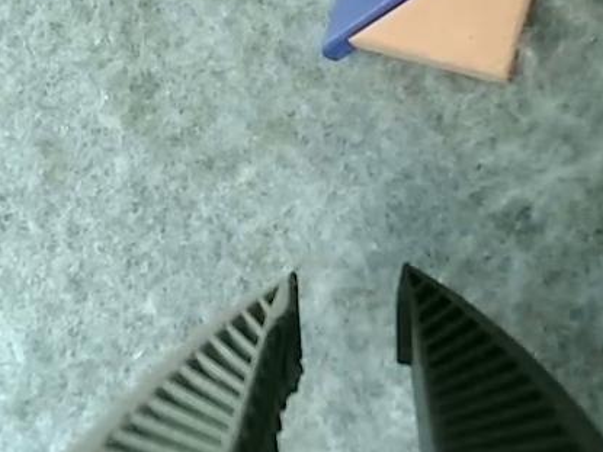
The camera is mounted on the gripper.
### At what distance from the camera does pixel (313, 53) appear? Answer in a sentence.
The distance from the camera to pixel (313, 53) comes out to 15.5 centimetres.

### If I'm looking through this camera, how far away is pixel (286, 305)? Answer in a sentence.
The z-distance from the camera to pixel (286, 305) is 11.3 centimetres.

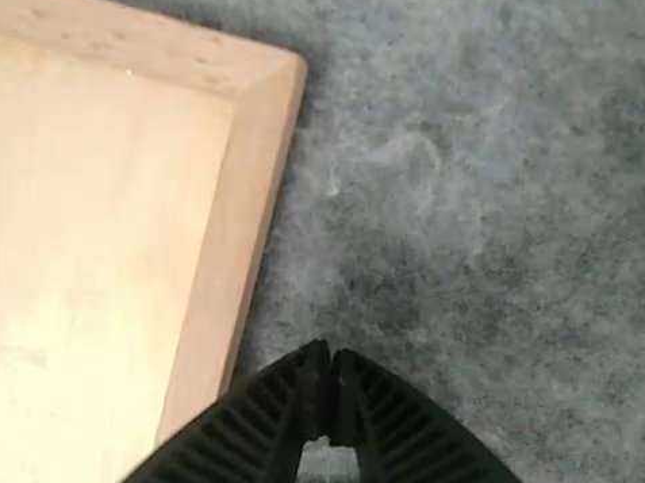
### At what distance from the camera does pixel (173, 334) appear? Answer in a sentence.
The distance from the camera to pixel (173, 334) comes out to 12.5 centimetres.

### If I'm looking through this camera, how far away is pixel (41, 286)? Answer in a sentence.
The z-distance from the camera to pixel (41, 286) is 12.8 centimetres.

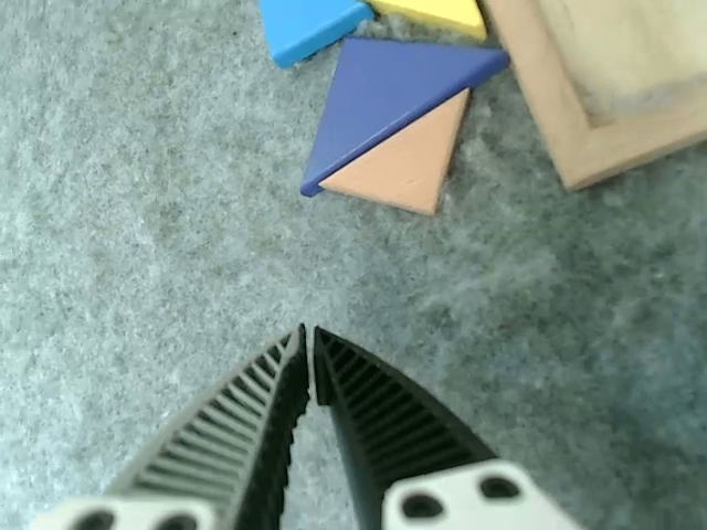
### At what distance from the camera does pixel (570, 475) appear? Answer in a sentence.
The distance from the camera to pixel (570, 475) comes out to 12.2 centimetres.

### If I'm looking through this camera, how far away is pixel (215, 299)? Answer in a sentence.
The z-distance from the camera to pixel (215, 299) is 17.1 centimetres.

